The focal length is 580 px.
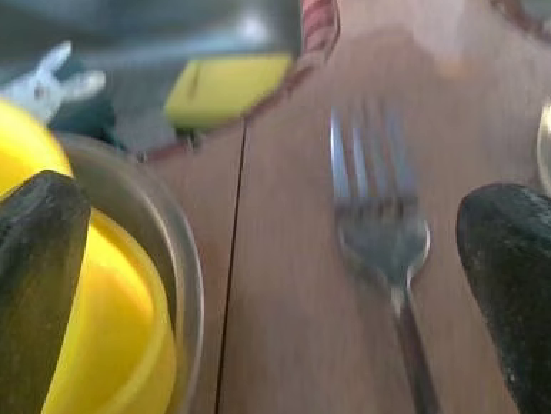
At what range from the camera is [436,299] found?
15.5 cm

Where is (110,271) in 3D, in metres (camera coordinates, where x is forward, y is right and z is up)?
(0.130, -0.038, -0.015)

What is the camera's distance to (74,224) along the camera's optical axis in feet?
0.310

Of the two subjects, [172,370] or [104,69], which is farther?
[104,69]

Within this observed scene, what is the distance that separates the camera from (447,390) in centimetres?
13.9

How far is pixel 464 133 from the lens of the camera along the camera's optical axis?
0.635 ft

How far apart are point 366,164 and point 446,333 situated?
0.194ft

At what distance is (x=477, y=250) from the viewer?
9.8 centimetres

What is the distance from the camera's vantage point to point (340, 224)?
17.3cm

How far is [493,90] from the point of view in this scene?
206 mm

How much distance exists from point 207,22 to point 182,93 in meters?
0.086

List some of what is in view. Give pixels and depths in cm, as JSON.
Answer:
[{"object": "fork", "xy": [388, 244], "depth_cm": 16.4}]

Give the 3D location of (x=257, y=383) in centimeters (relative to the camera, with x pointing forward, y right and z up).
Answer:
(14.6, -0.5, -4.4)

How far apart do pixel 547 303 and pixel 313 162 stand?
12.1 centimetres

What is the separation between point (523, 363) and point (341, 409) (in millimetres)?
63

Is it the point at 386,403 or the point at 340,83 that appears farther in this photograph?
the point at 340,83

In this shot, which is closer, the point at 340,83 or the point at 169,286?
the point at 169,286

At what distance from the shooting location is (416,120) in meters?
0.201
